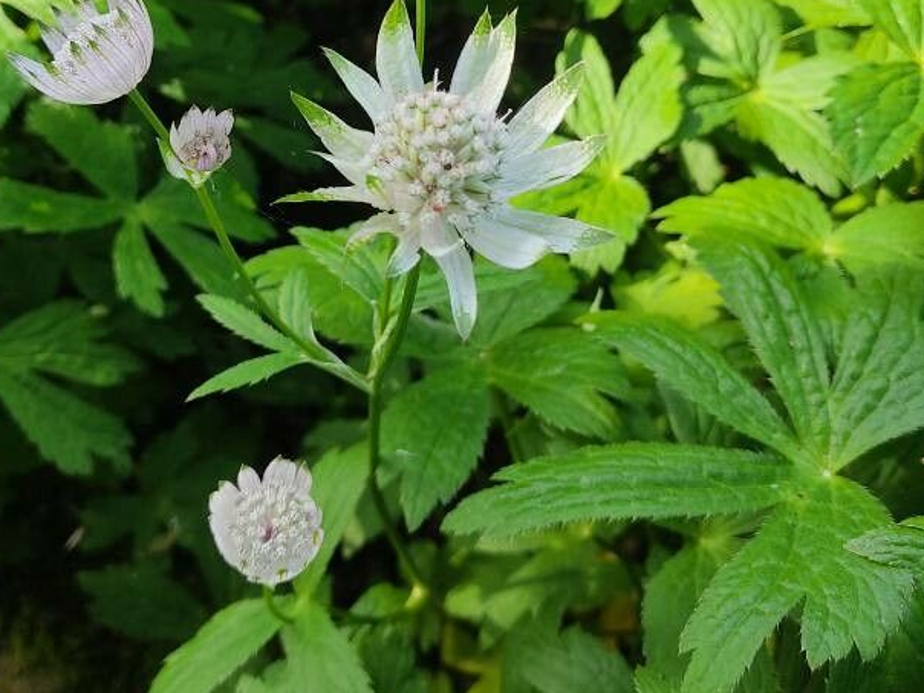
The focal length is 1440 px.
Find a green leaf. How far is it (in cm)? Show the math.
Pixel: (621, 488)
Edges: (452, 511), (785, 471)
Size in the image = sqrt((785 - 452)^2 + (511 - 471)^2) = 335 px
Real size ≈ 5.4 cm
Depth = focal length * real size / size in the image = 1440 * 5.4 / 335 = 23.2 cm
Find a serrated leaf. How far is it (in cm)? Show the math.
Pixel: (698, 375)
Edges: (606, 314), (796, 445)
Size in the image = sqrt((796 - 606)^2 + (445 - 314)^2) = 231 px
Real size ≈ 4.0 cm
Depth = focal length * real size / size in the image = 1440 * 4.0 / 231 = 24.9 cm
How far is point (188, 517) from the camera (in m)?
0.35
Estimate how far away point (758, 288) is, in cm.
26.1
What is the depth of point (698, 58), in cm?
33.2
